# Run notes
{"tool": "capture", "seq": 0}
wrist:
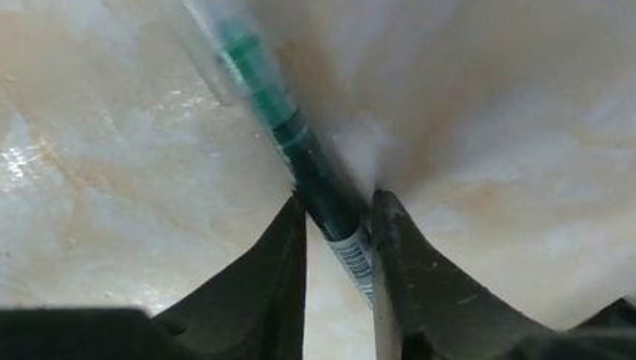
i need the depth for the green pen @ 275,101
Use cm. Around 13.0 centimetres
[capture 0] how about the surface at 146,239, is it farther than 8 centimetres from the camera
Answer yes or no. Yes
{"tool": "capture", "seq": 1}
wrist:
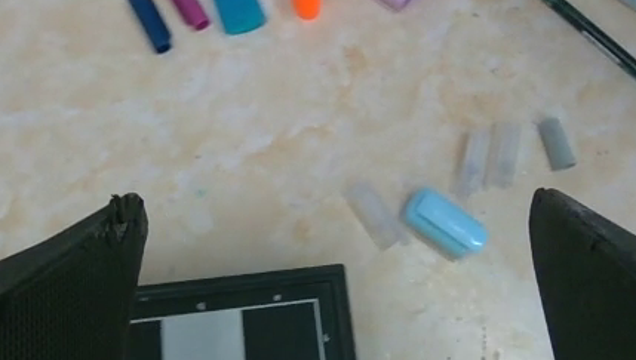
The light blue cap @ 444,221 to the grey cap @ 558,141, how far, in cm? Around 9.3 centimetres
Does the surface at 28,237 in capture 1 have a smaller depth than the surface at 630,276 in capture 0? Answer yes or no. No
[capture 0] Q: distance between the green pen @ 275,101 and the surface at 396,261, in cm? Around 4.6 centimetres
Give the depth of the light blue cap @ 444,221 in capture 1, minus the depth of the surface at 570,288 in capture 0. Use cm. 17.8 centimetres
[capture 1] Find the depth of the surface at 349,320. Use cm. Around 30.9 centimetres
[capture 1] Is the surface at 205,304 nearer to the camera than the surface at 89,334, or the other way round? The surface at 89,334
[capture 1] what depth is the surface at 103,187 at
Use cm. Around 35.7 centimetres
